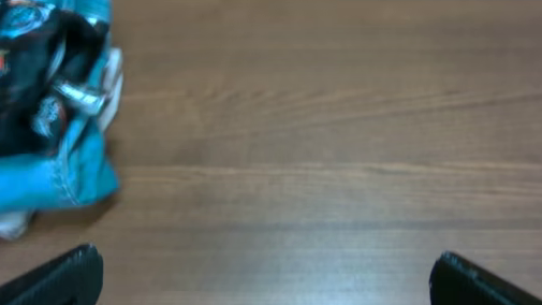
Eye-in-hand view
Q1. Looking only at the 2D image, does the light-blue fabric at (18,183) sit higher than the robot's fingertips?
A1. Yes.

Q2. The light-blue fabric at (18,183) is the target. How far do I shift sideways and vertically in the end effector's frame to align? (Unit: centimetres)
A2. 21.1 centimetres left; 8.8 centimetres down.

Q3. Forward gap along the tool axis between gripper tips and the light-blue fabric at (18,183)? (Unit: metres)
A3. 0.175 metres.

